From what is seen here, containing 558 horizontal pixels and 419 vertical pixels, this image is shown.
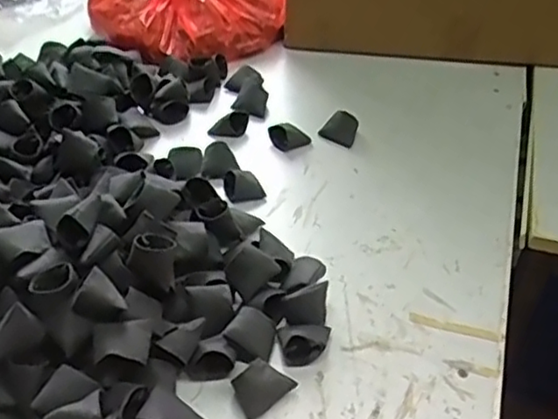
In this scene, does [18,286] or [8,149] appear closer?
[18,286]

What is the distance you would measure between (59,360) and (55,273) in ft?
0.22

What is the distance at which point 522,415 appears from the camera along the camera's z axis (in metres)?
0.98

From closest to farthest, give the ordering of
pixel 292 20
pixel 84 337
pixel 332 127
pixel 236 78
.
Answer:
pixel 84 337 < pixel 332 127 < pixel 236 78 < pixel 292 20

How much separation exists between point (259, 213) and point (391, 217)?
0.441 feet

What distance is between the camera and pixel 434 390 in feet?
1.66

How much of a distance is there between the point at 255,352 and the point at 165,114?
36.5 centimetres

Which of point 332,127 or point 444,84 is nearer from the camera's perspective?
point 332,127

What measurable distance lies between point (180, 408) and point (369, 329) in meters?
0.17

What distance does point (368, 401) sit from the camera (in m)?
0.50

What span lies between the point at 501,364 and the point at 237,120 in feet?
1.31

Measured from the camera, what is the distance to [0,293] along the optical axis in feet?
1.68

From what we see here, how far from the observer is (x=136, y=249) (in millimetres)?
520

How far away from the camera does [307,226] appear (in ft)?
2.13

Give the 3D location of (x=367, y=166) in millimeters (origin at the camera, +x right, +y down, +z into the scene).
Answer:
(99, -49, 727)

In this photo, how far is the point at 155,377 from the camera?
19.66 inches

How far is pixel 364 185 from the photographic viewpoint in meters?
0.69

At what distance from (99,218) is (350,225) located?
0.24m

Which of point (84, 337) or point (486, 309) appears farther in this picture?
point (486, 309)

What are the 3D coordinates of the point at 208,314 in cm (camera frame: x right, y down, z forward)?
(-5.8, 8.7, 54.6)

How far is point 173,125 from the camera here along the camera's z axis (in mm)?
783

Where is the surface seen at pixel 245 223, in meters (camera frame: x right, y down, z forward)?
(-0.032, 0.013, 0.631)

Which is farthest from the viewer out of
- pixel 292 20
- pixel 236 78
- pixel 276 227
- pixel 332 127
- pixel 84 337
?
pixel 292 20
